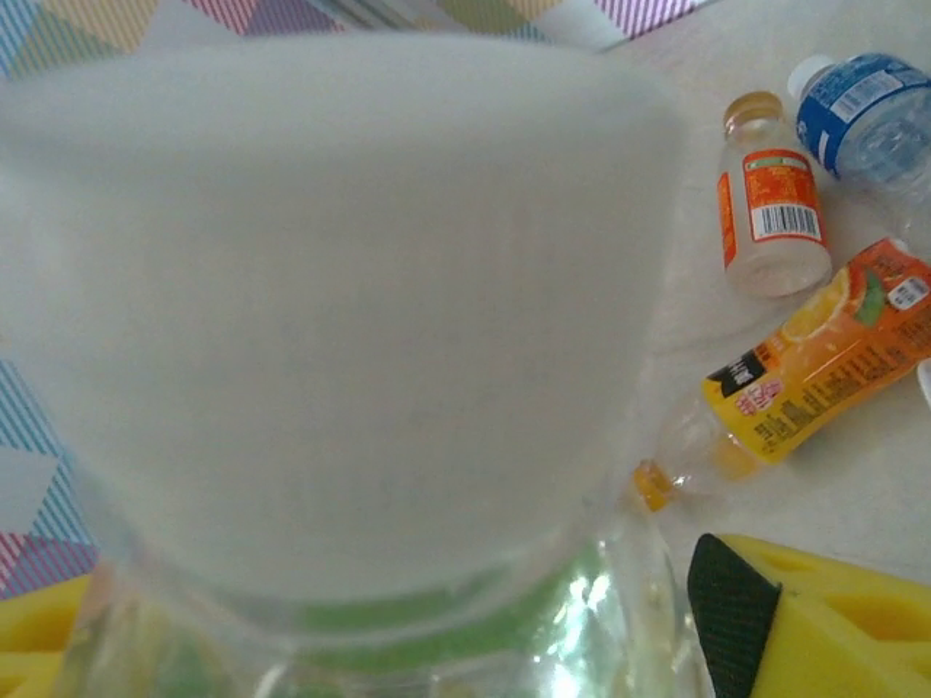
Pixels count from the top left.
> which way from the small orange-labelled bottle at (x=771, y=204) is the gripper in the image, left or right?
left
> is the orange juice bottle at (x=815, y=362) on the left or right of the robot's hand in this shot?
right
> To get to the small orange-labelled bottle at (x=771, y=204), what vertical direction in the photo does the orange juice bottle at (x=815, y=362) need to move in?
up
